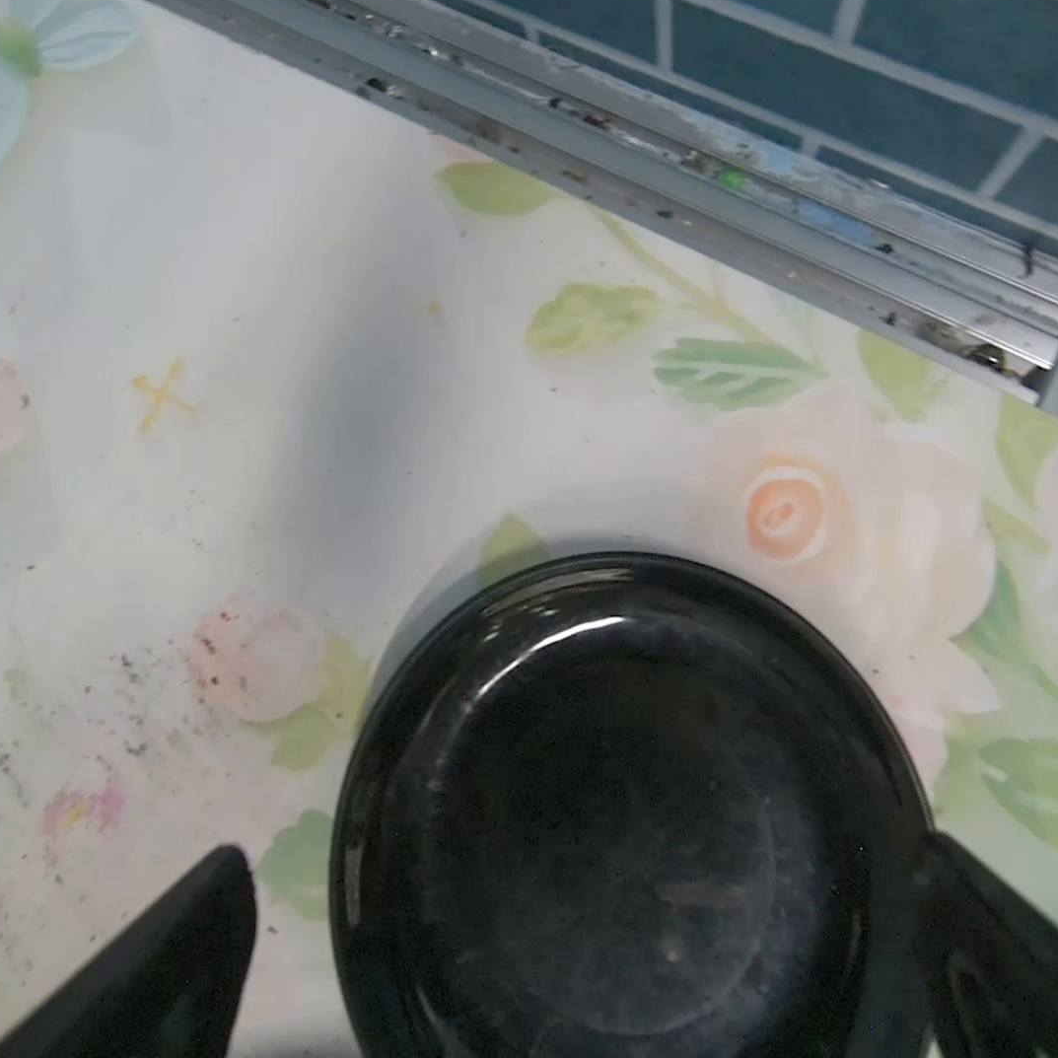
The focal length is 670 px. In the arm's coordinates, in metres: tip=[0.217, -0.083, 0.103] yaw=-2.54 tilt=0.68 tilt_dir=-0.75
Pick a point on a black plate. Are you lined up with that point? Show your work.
Black plate: at (622, 798)
Spot straight below the gripper: (622, 758)
Error right in the image ≈ 0.000 m
Error up in the image ≈ -0.010 m
Image right, in the arm's axes = (cos(yaw), sin(yaw)) = (cos(-2.54), sin(-2.54)) = (-0.824, -0.566)
Image up, in the arm's axes = (-sin(yaw), cos(yaw)) = (0.566, -0.824)
Move = error right · image right + error up · image up = 0.000 · (-0.824, -0.566) + (-0.010) · (0.566, -0.824) = (-0.006, 0.008) m
Goal = tip + move = (0.217, -0.083) + (-0.006, 0.008) = (0.211, -0.075) m
Length of the move = √((-0.006)² + 0.008²) = 0.010 m
Lined up (within 0.02 m)? 0.010 < 0.02, so yes
